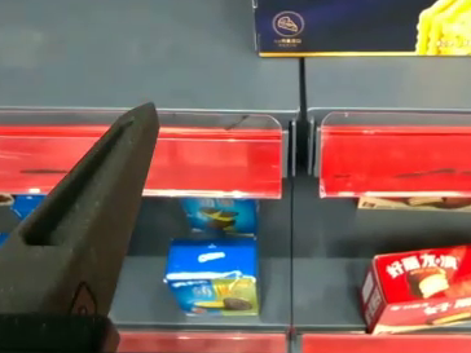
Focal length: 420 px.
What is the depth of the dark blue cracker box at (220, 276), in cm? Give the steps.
True span ~ 9.6 cm
Endpoints: (164, 276), (256, 276)
Span in pixels = 256 - 164 = 92 px
Distance from the camera = focal length * true span / span in pixels = 420 * 9.6 / 92 = 43.8 cm
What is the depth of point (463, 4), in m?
0.21
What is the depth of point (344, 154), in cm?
21.6
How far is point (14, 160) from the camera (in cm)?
22.4
